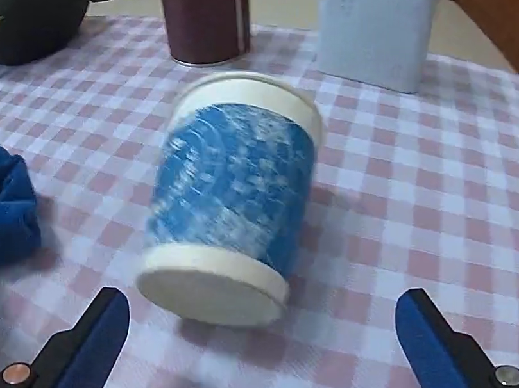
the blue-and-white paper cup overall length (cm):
9.6
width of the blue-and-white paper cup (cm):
5.5
